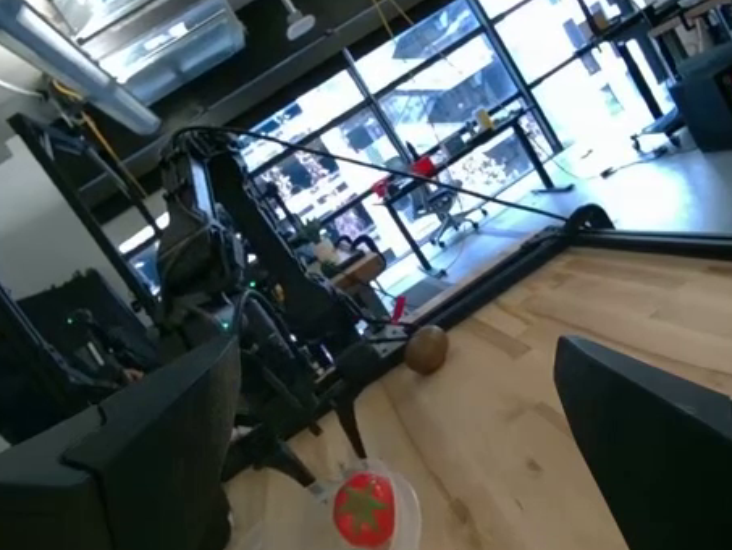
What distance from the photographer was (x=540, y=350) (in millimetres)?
562

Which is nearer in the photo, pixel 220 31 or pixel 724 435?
pixel 724 435

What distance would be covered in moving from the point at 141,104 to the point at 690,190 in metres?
3.484

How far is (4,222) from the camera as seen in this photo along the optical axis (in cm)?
337.0

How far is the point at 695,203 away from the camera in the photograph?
268.3 cm

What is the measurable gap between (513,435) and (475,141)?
3.974 metres

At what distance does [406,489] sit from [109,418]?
36.7 centimetres

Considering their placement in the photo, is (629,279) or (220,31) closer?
(629,279)

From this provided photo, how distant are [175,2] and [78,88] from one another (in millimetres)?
847

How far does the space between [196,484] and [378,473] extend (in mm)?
382

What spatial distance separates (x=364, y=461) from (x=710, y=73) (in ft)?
11.072

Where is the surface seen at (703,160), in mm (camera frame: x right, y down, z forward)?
(2030, -685, 3137)

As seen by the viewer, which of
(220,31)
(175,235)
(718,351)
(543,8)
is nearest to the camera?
(718,351)

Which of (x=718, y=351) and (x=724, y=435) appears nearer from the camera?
(x=724, y=435)

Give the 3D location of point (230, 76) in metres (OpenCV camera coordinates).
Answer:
(-1.062, -1.549, 4.080)

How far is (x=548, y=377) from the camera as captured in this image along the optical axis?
508 mm

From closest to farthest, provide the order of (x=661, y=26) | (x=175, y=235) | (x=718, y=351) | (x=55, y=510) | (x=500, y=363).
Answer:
(x=55, y=510), (x=718, y=351), (x=175, y=235), (x=500, y=363), (x=661, y=26)

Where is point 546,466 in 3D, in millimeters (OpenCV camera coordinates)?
(138, 145, 401)

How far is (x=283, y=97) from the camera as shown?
413.9 cm

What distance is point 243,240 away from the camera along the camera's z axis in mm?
712

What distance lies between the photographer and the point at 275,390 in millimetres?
439

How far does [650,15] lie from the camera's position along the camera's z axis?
3467 millimetres

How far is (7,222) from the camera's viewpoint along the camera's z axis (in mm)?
3373
